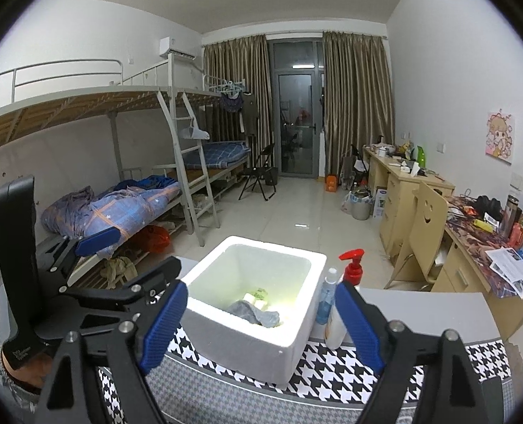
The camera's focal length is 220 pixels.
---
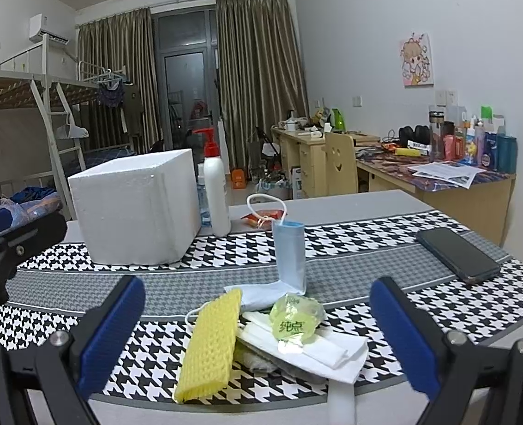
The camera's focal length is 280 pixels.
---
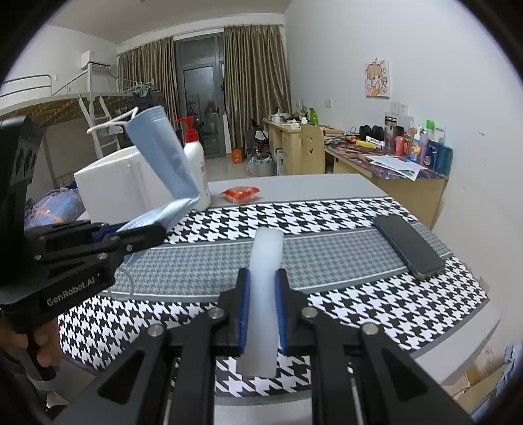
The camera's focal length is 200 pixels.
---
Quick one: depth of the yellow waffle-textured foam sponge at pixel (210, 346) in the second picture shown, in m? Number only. 0.22
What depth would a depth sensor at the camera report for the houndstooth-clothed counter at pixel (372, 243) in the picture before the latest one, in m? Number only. 0.45
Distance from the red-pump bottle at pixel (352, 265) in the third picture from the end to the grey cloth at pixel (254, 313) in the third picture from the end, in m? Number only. 0.17
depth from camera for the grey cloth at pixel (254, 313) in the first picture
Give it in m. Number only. 0.32
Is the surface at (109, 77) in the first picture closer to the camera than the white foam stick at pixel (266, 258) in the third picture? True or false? False
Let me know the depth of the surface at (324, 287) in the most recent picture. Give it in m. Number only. 0.23
